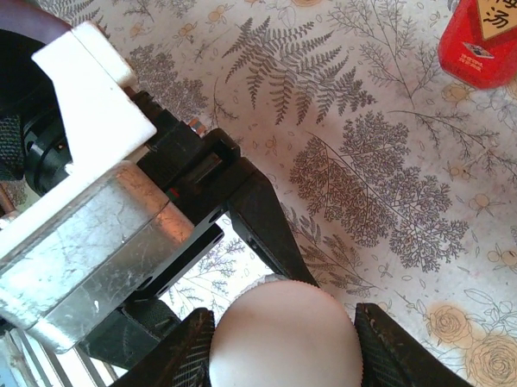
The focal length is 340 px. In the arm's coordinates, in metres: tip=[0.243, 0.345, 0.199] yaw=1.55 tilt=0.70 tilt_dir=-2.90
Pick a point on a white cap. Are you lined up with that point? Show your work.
White cap: at (283, 348)
Where the gripper would land if it went straight down: (284, 322)
Error right in the picture ≈ 0.002 m
Error up in the picture ≈ -0.004 m
Picture right, in the arm's axes = (cos(yaw), sin(yaw)) = (cos(1.55), sin(1.55)) = (0.021, 1.000)
Picture up, in the arm's axes = (-sin(yaw), cos(yaw)) = (-1.000, 0.021)
Move = error right * picture right + error up * picture up = 0.002 * (0.021, 1.000) + (-0.004) * (-1.000, 0.021) = (0.004, 0.002) m
Goal = tip + move = (0.243, 0.345) + (0.004, 0.002) = (0.247, 0.347) m
Distance to move = sqrt(0.004^2 + 0.002^2) = 0.004 m
Lined up (within 0.02 m)? 0.004 < 0.02, so yes
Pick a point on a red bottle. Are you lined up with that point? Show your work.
Red bottle: at (495, 39)
Where the gripper would land if it went straight down: (284, 322)
Error right in the picture ≈ 0.119 m
Error up in the picture ≈ 0.164 m
Picture right, in the arm's axes = (cos(yaw), sin(yaw)) = (cos(1.55), sin(1.55)) = (0.021, 1.000)
Picture up, in the arm's axes = (-sin(yaw), cos(yaw)) = (-1.000, 0.021)
Move = error right * picture right + error up * picture up = 0.119 * (0.021, 1.000) + 0.164 * (-1.000, 0.021) = (-0.162, 0.122) m
Goal = tip + move = (0.243, 0.345) + (-0.162, 0.122) = (0.081, 0.467) m
Distance to move = sqrt((-0.162)^2 + 0.122^2) = 0.203 m
Lined up (within 0.02 m)? 0.203 >= 0.02, so no
